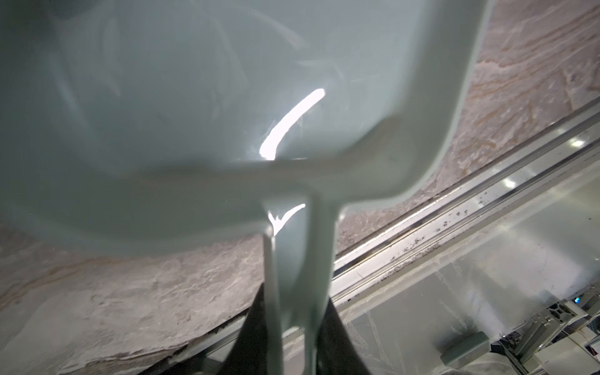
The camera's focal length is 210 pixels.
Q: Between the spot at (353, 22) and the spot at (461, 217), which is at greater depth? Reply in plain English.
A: The more distant is the spot at (461, 217).
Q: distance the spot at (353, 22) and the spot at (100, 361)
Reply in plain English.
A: Straight line: 22.5 centimeters.
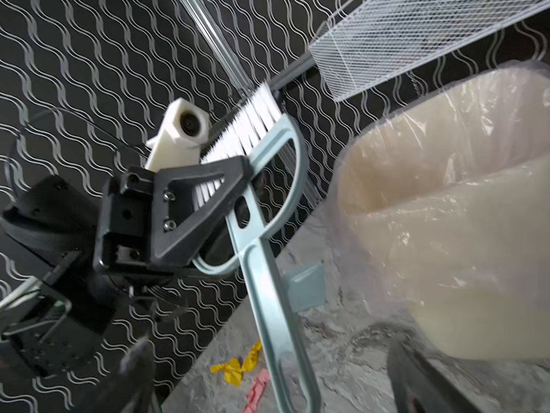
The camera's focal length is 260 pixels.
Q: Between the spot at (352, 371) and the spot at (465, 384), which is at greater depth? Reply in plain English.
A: The more distant is the spot at (352, 371).
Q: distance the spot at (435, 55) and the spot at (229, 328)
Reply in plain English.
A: Straight line: 69.0 centimeters.
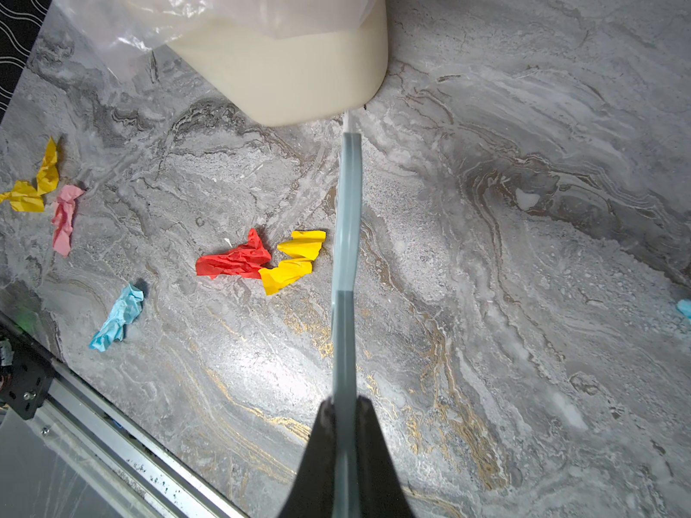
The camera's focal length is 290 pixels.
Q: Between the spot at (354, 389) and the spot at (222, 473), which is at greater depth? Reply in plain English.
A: The more distant is the spot at (222, 473).
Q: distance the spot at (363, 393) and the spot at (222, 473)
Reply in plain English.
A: Straight line: 18.6 centimeters.
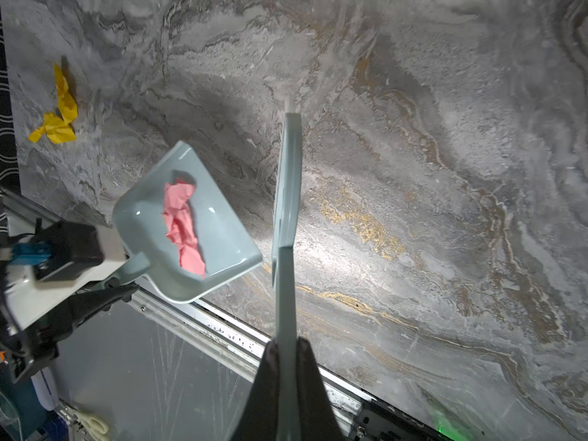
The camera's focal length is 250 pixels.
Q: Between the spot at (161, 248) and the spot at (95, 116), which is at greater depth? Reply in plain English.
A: The more distant is the spot at (95, 116).
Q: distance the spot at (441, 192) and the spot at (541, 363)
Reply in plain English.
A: Straight line: 18.4 centimeters.
